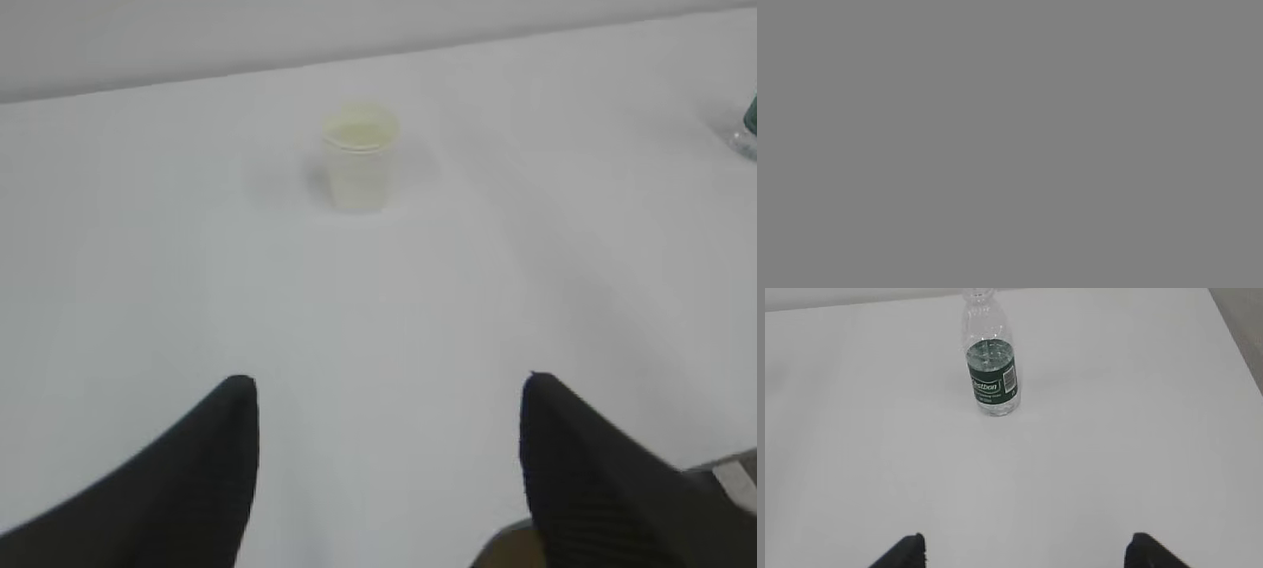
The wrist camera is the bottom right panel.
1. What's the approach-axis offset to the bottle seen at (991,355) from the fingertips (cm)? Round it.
36 centimeters
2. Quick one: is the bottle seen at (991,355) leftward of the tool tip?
yes
